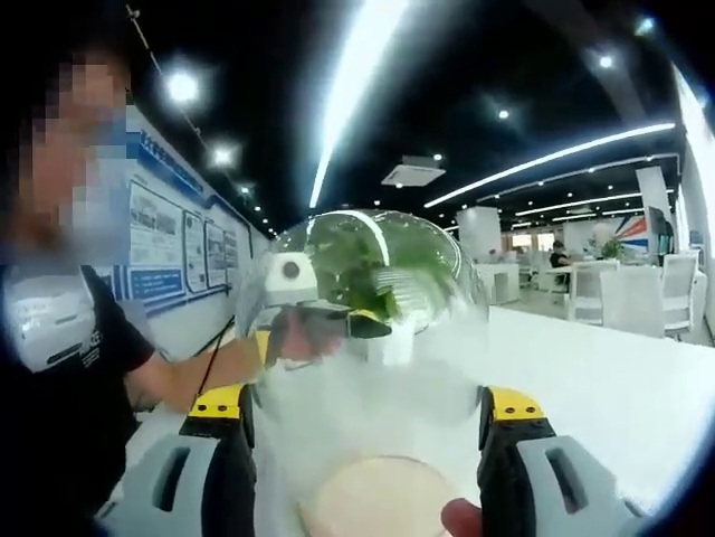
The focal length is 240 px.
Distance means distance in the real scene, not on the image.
How far off is point [404, 143] from point [465, 177]? -> 5.3 feet
I'm wondering how far point [389, 103] is from point [197, 303]. -> 11.3 feet
I want to know how far point [383, 149] is from the camera. -> 10.5 feet
For this image, determine the depth of point [404, 143]. -> 10.0 feet
is point [465, 177] behind point [197, 303] depth-wise
Return a boolean. -> true
